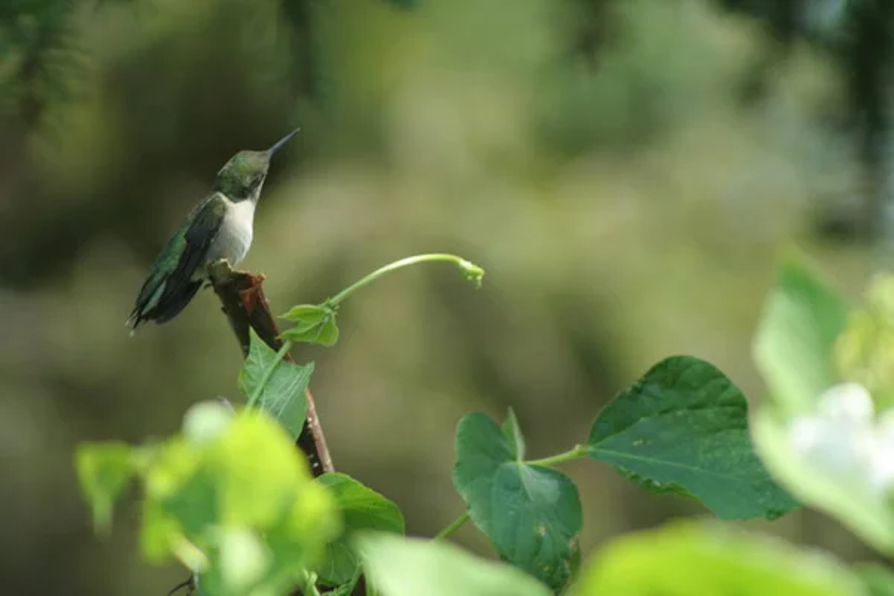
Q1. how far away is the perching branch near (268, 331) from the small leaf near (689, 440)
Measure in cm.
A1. 15.0 cm.

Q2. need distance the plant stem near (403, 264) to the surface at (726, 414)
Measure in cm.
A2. 11.3 cm.

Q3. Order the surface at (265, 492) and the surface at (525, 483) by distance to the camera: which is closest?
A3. The surface at (265, 492).

